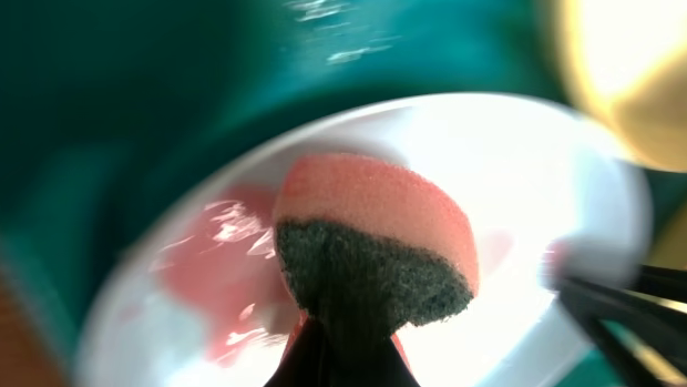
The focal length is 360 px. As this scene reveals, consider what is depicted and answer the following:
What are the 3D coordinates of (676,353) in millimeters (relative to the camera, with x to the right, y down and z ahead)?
(110, 53, 118)

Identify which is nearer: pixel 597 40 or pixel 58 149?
pixel 58 149

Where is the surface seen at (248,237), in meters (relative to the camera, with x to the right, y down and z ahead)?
(-0.027, 0.013, 0.103)

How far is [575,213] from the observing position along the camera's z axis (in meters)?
0.138

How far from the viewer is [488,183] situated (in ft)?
0.388

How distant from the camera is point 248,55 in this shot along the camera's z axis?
0.268 ft

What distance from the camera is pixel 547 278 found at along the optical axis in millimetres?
157

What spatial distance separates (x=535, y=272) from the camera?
15.3 cm

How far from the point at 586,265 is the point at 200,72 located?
6.45 inches

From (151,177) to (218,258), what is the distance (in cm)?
2.9

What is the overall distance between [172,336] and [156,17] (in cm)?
9.1

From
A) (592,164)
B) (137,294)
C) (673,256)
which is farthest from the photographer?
(673,256)

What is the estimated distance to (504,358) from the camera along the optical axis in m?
0.181

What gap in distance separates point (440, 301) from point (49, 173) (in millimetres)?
95

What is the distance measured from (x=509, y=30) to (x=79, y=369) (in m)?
0.164

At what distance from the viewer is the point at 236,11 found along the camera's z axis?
0.254ft

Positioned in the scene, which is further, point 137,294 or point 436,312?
point 137,294

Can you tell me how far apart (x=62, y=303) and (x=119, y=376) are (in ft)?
0.102

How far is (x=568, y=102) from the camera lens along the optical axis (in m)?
0.113

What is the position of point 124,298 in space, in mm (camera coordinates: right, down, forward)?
(-62, 30, 101)

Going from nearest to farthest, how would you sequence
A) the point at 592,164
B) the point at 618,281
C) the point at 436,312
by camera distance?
the point at 436,312 < the point at 592,164 < the point at 618,281

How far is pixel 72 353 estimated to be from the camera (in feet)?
0.354

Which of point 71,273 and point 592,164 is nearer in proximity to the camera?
point 71,273
